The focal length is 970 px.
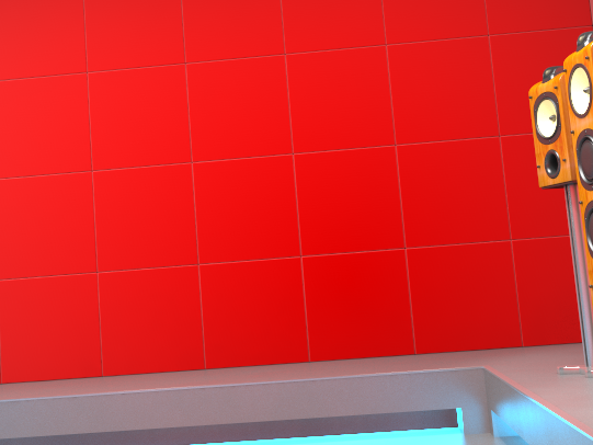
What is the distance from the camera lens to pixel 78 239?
477 centimetres

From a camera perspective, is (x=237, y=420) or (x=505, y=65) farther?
(x=505, y=65)

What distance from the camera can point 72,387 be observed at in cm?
427

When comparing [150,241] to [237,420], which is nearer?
[237,420]

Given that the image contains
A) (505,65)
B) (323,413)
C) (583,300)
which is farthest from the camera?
(505,65)

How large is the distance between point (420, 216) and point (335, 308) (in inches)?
23.5

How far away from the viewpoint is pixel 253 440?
4072mm

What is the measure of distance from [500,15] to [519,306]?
140 cm

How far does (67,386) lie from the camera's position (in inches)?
171

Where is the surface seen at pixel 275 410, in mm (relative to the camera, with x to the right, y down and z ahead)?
(-83, 733, 3875)

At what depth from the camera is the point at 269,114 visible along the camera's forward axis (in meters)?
4.75

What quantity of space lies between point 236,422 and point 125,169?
4.93ft

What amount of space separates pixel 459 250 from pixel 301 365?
927 millimetres

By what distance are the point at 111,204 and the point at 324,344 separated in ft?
4.08

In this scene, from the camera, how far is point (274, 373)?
4.24 metres

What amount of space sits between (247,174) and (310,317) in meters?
0.75

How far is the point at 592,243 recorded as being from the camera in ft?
9.50

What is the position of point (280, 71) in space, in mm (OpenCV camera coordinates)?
(-81, -744, 4761)

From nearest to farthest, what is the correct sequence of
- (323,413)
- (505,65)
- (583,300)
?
(583,300), (323,413), (505,65)

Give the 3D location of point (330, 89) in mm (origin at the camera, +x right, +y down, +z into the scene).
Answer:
(167, -654, 4745)

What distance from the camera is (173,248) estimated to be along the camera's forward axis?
4742 millimetres

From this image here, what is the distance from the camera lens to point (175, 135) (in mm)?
4772

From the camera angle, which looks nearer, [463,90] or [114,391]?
[114,391]
